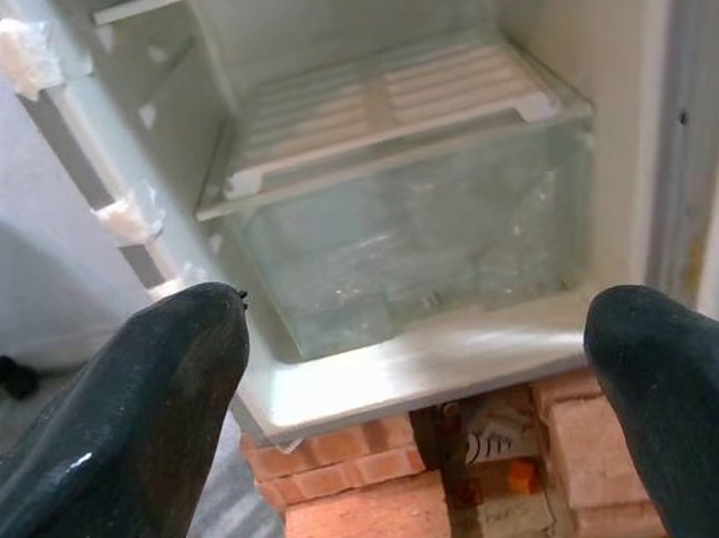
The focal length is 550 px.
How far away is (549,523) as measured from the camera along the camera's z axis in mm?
659

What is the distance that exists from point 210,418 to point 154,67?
1.650ft

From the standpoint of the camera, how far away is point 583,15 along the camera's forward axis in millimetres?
454

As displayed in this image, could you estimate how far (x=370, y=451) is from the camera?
66.4cm

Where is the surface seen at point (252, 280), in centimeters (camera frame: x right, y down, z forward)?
(-11.2, 1.2, 58.0)

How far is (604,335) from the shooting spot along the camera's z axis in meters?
0.090

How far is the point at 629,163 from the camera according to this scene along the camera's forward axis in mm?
447

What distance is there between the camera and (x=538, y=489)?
69.3 cm

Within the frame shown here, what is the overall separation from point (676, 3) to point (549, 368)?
0.364 meters

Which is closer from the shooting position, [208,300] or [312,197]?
[208,300]

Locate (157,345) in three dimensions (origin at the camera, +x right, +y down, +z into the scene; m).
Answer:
(-0.026, 0.010, 0.071)

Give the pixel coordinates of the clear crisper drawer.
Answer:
(410, 226)

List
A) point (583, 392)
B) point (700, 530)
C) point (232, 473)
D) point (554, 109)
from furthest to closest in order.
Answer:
1. point (232, 473)
2. point (583, 392)
3. point (554, 109)
4. point (700, 530)

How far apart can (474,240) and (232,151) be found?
10.56 inches

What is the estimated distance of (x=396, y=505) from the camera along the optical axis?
67.6 centimetres

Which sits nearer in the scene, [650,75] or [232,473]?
[650,75]

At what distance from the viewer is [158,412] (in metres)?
0.065

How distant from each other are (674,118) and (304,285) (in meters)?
0.375
